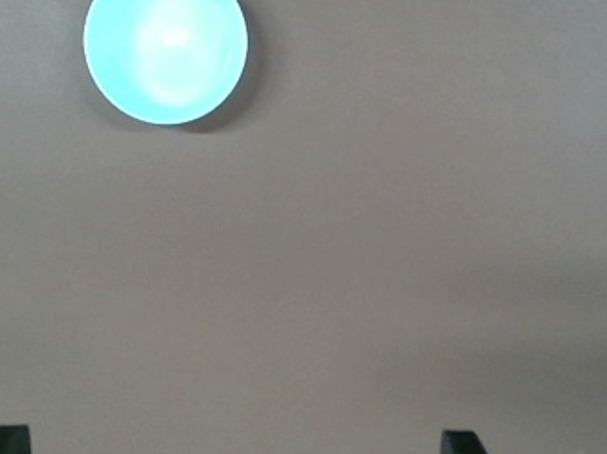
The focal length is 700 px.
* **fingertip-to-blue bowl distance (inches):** 17.1
